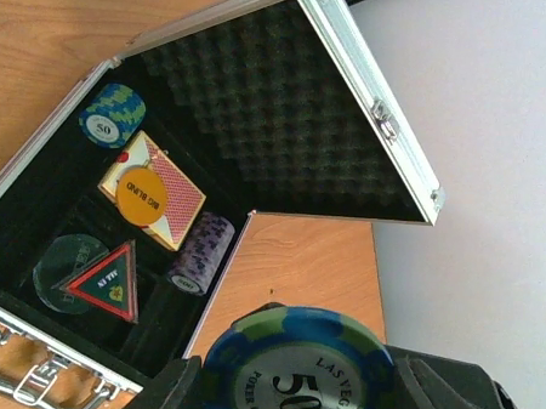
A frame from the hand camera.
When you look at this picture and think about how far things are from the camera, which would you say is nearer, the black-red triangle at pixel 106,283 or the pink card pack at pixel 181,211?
the black-red triangle
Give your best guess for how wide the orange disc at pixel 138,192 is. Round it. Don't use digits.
five centimetres
